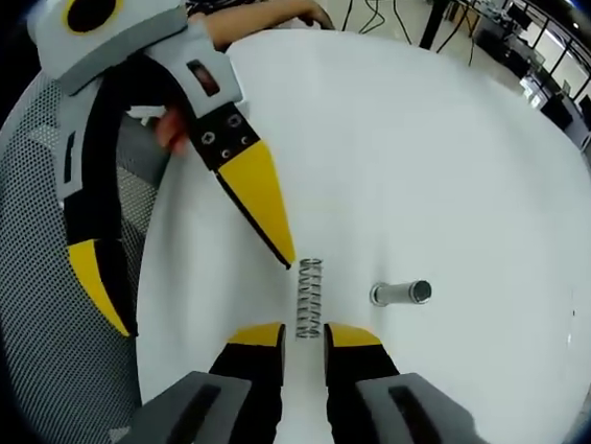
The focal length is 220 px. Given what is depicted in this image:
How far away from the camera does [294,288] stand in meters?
0.14

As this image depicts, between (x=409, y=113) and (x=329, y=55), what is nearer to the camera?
(x=409, y=113)

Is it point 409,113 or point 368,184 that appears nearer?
point 368,184

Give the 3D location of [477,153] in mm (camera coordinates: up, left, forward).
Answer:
(82, -210, 182)

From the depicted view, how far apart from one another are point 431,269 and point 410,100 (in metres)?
0.19

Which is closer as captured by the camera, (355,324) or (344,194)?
(355,324)

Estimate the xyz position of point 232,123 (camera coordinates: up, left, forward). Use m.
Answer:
(0.038, 0.024, 0.076)

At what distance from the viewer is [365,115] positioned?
19.6cm

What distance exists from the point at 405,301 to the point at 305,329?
68 millimetres

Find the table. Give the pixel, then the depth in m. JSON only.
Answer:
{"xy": [455, 138], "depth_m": 0.188}

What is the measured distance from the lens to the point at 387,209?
0.16m

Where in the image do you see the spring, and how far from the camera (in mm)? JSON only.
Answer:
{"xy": [309, 288], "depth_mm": 139}

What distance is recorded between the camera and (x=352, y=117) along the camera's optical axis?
0.19m

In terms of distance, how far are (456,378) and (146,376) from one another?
0.839 ft

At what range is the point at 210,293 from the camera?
143mm

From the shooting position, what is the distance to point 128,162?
0.17m

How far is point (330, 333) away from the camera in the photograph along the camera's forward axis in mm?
95

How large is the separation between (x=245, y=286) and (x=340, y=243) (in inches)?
2.84

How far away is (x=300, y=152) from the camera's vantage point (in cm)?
18.0
